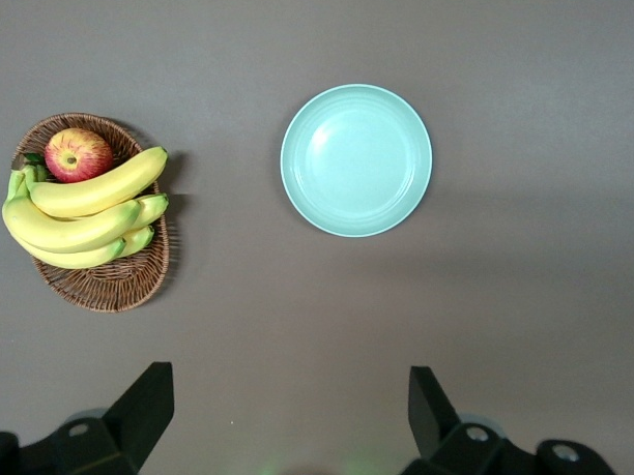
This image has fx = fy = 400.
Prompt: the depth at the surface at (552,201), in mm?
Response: 553 millimeters

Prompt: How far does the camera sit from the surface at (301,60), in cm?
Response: 52.4 centimeters

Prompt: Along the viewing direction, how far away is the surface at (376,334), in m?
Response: 0.608 meters

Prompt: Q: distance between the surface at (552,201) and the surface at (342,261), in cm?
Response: 30.4 centimeters

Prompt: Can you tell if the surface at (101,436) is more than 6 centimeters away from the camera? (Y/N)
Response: Y

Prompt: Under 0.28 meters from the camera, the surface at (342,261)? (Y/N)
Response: N

